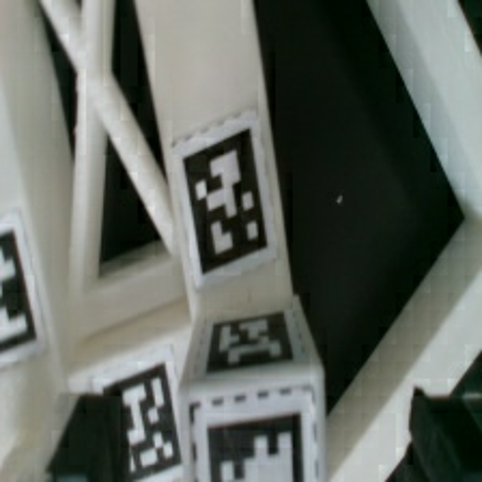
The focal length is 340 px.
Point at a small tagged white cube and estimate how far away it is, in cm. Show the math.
Pixel: (252, 390)
Opposite edges: (181, 390), (323, 390)
Size in pixels = 323 - 181 = 142 px
Actual size ≈ 3.0 cm
Depth = focal length · actual size / size in pixels = 340 · 3.0 / 142 = 7.2 cm
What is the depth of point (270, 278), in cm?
10.1
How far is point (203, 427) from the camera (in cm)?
7.3
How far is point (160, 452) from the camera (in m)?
0.11
